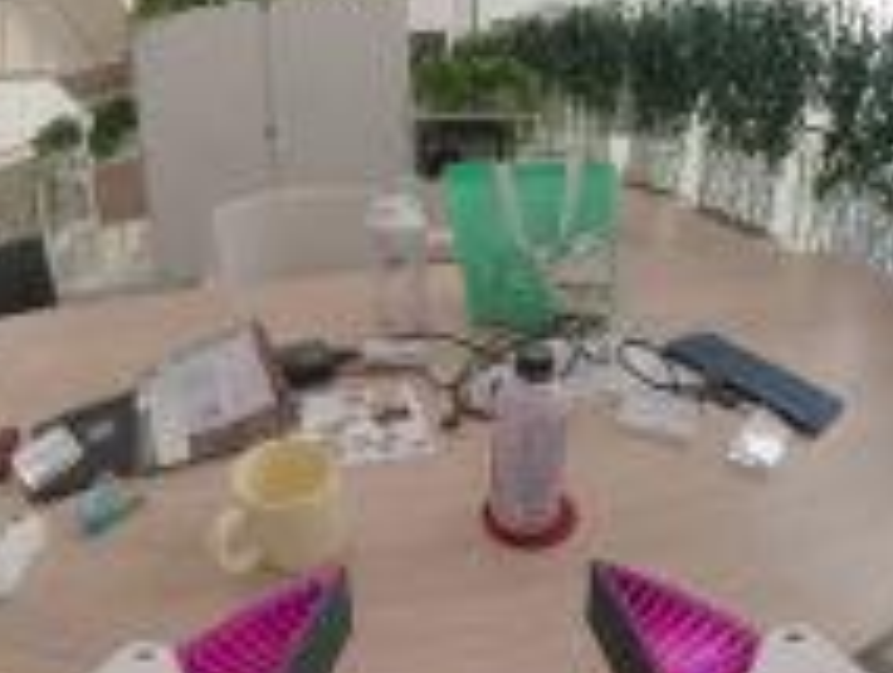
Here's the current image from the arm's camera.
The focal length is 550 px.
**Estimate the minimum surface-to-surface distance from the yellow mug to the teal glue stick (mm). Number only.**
125

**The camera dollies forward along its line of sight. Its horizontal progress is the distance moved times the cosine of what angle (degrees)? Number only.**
26

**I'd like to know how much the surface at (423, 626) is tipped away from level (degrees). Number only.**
0

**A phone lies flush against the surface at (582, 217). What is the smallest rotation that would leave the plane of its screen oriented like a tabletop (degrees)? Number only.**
85

